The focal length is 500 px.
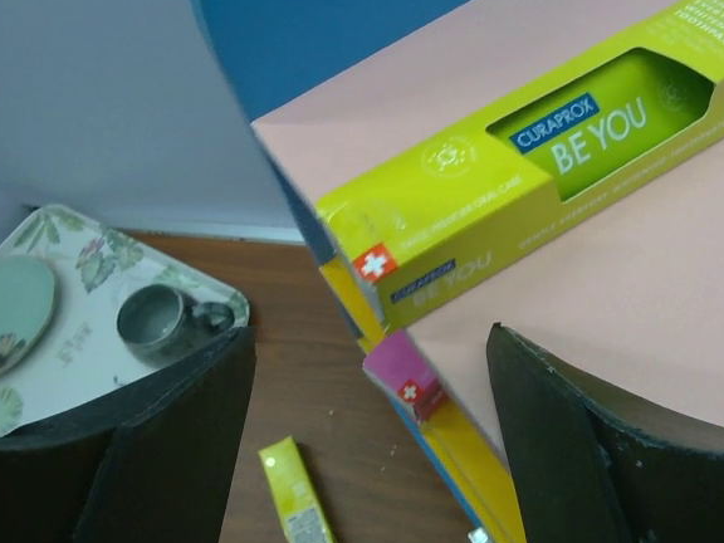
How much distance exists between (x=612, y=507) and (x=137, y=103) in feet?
1.99

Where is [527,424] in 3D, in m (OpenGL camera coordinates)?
(0.038, -0.035, -0.111)

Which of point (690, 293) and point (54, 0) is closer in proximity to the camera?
point (690, 293)

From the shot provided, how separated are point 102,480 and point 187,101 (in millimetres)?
532

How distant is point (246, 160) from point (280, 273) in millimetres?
158

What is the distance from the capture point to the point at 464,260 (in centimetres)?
15.0

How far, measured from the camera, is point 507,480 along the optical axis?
0.25 m

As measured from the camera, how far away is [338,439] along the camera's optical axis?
54.8cm

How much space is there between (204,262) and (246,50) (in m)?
0.54

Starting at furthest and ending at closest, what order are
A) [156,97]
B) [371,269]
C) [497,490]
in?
[156,97]
[497,490]
[371,269]

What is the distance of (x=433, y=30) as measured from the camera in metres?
0.23

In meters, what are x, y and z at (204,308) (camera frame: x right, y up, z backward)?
(-0.179, -0.042, -0.566)

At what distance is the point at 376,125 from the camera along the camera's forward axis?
20.8 centimetres

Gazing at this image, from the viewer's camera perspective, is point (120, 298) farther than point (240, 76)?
Yes

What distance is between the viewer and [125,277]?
705mm

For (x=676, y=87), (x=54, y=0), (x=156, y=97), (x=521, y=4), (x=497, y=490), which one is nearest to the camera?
(x=676, y=87)

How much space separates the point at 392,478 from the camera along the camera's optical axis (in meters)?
0.52

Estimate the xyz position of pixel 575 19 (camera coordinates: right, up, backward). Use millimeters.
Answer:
(95, 112, -217)

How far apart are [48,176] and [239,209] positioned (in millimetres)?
305

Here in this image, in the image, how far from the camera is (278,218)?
2.277ft

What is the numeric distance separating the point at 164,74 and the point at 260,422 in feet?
1.28

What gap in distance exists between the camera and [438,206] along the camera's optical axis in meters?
0.14

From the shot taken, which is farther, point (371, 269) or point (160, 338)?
point (160, 338)
